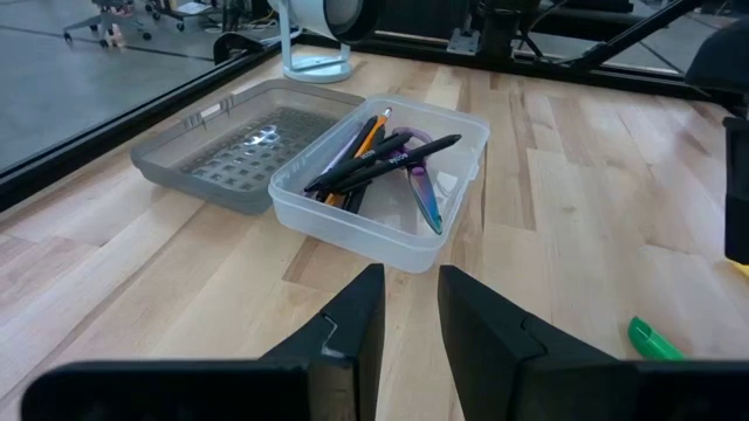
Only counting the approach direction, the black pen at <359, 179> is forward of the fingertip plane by 7.8 in.
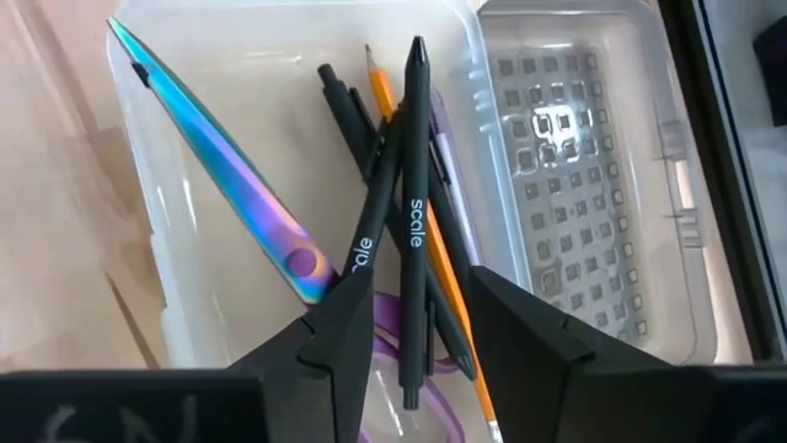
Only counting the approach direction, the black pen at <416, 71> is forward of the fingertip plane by 2.7 in.
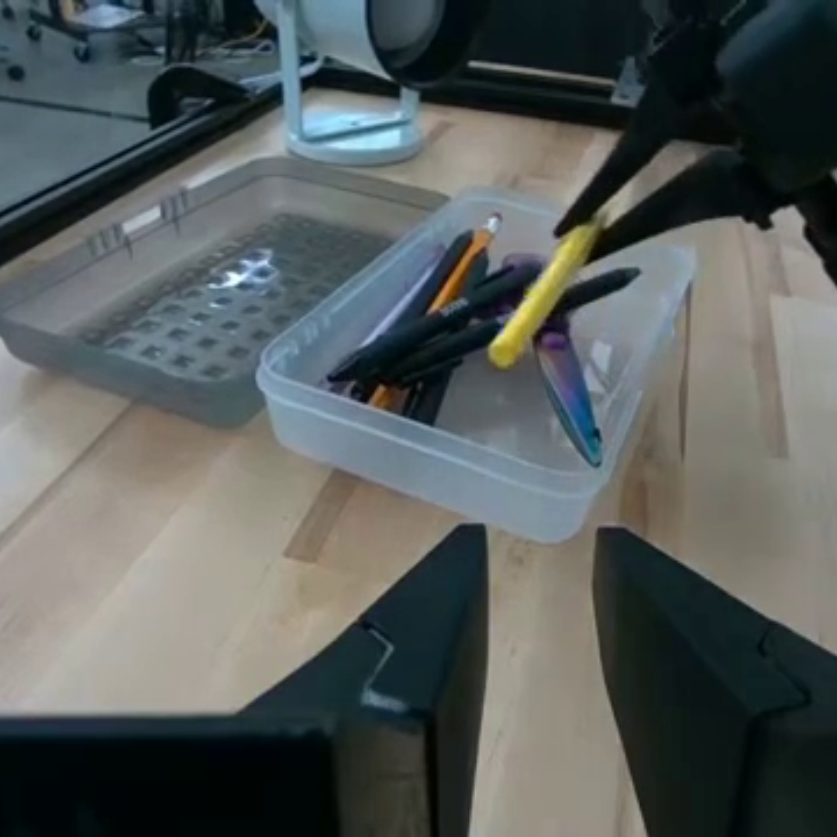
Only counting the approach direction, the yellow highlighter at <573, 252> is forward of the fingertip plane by 7.6 in.
